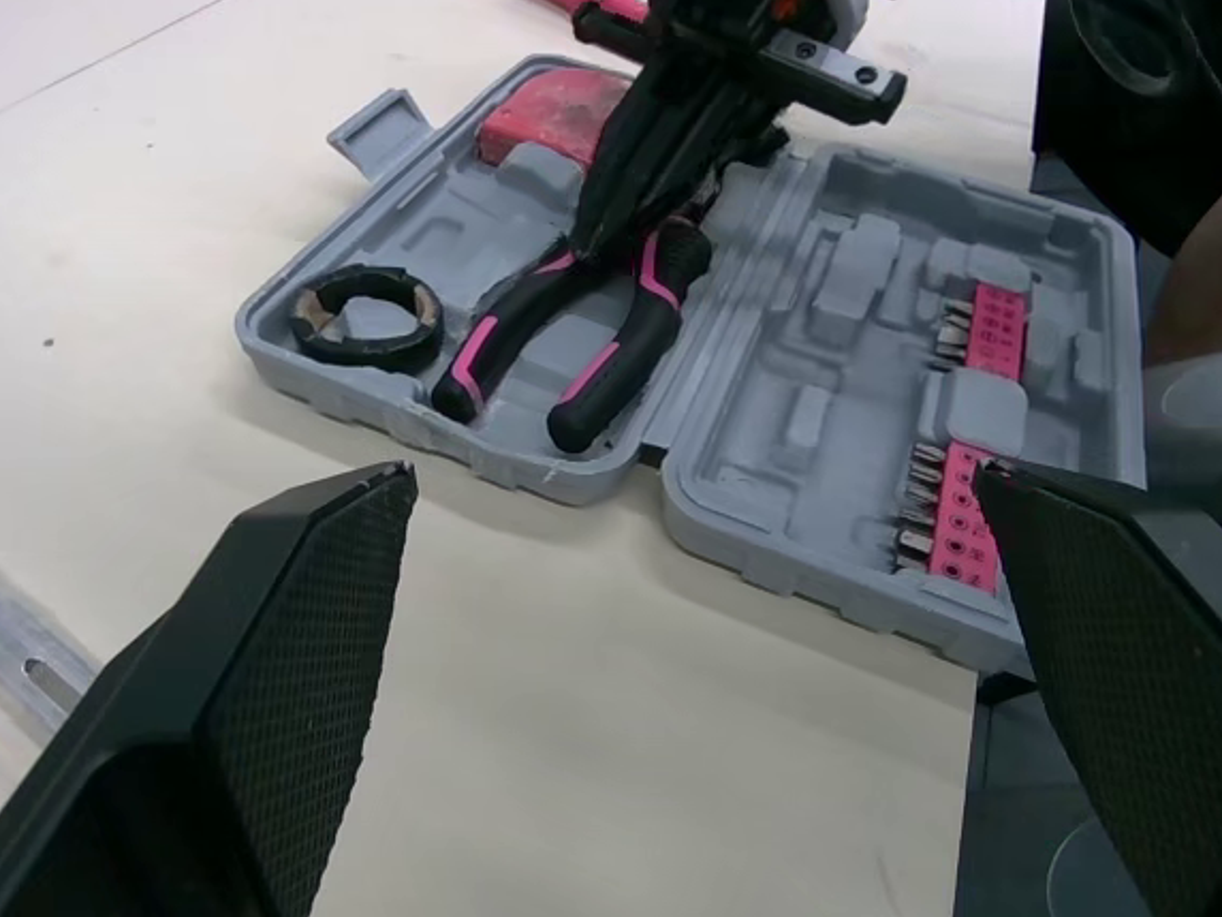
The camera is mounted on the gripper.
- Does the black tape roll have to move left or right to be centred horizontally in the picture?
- Right.
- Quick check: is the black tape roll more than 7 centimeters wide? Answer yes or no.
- No.
